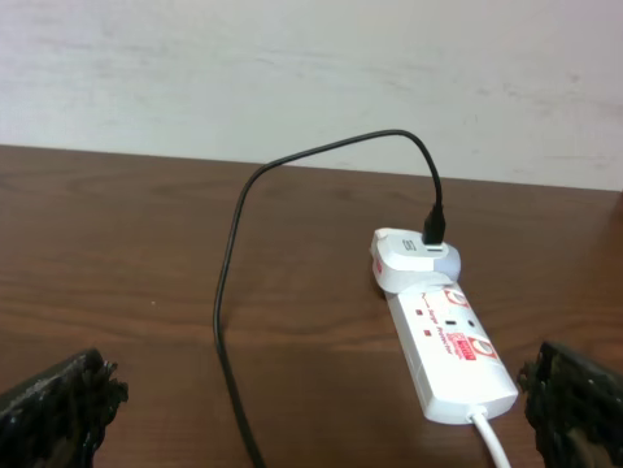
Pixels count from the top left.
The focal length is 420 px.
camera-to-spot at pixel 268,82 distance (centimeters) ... 56
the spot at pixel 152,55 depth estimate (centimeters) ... 53
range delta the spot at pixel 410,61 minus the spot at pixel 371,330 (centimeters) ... 22
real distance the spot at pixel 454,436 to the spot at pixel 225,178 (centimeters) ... 40
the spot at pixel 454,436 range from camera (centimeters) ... 27
